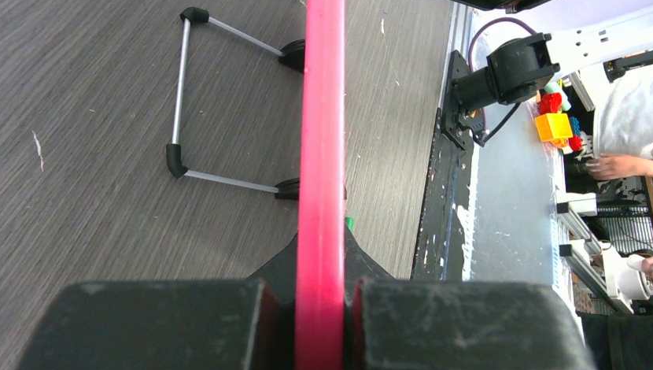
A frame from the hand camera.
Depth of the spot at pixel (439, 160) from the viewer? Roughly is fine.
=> I'd estimate 21 inches.
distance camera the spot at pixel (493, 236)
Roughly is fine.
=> Its depth is about 23 inches.
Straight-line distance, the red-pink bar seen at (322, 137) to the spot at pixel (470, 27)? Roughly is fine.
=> Just about 32 inches.
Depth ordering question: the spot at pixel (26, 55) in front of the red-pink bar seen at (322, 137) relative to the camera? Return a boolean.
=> false
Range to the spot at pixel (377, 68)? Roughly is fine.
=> It's roughly 19 inches from the lens.
